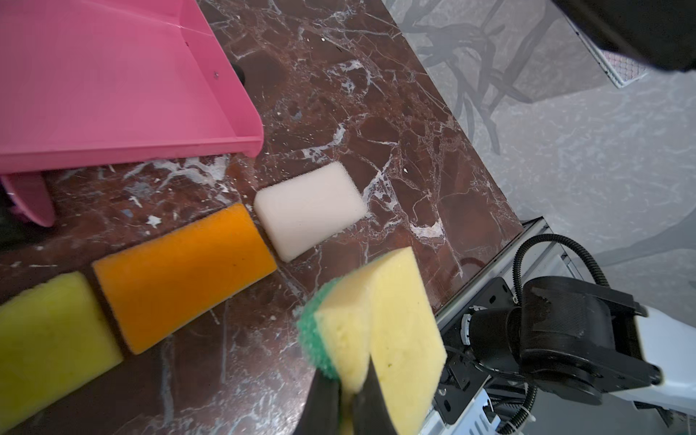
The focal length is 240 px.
Q: What's the distance to the surface at 419,233 from the camera position?
A: approx. 346 millimetres
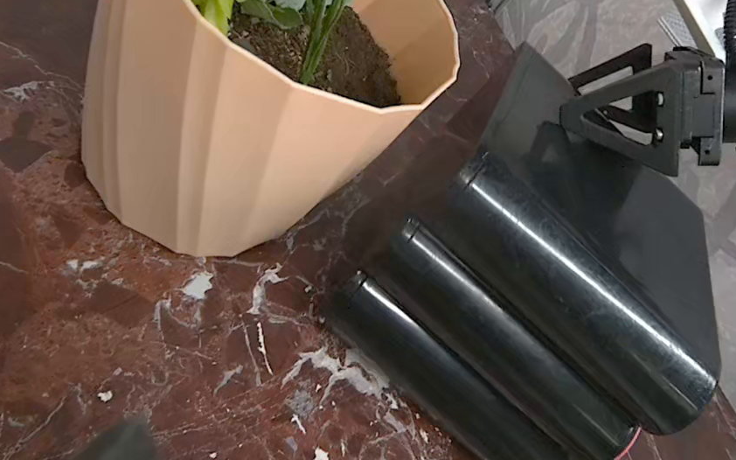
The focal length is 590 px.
Q: What's the distance to the surface at 302,35 from the camera position?
A: approx. 343 millimetres
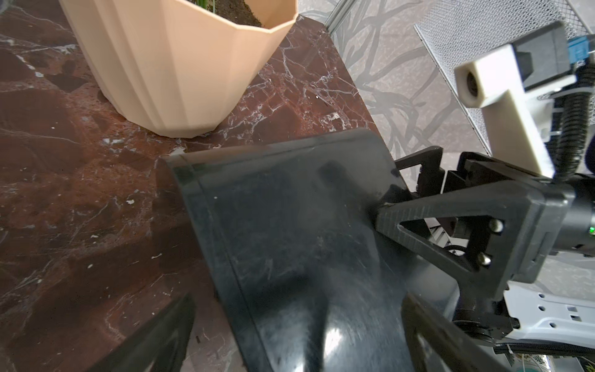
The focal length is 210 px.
Q: What's the distance to the surface at 459,358 from the camera position?
A: approx. 60 millimetres
